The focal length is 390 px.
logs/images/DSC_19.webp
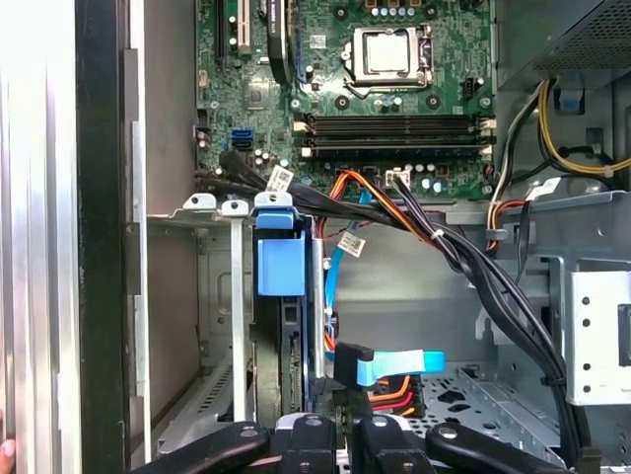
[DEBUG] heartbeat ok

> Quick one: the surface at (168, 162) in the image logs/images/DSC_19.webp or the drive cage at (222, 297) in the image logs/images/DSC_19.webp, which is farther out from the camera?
the drive cage at (222, 297) in the image logs/images/DSC_19.webp
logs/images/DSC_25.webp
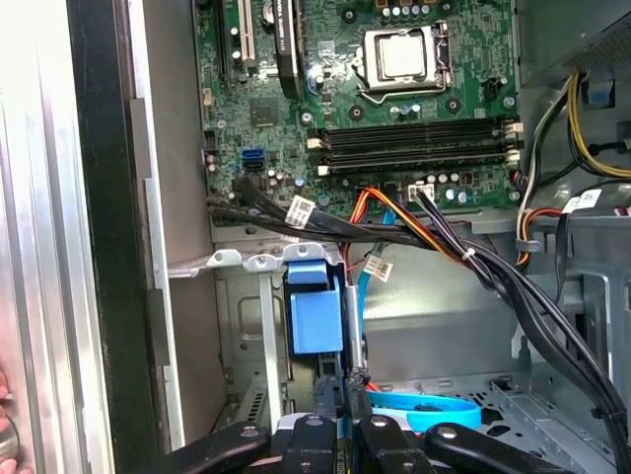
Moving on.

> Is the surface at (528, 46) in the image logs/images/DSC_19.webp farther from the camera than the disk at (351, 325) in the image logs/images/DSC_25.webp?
yes
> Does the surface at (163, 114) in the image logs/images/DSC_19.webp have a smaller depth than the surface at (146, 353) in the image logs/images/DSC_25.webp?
no
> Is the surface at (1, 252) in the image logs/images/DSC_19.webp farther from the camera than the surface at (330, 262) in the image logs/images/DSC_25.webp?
yes
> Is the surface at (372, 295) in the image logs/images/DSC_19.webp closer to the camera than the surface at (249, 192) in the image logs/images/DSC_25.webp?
no
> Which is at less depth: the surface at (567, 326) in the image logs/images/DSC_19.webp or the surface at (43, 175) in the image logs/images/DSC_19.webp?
the surface at (567, 326) in the image logs/images/DSC_19.webp
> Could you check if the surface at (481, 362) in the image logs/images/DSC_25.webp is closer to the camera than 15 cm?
no
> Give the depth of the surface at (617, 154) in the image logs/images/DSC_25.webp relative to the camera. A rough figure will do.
31 cm
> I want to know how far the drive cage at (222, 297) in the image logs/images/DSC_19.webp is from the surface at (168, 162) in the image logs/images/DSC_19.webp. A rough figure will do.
13 cm
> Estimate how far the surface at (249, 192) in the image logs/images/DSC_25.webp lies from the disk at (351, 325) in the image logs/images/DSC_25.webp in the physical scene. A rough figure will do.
12 cm
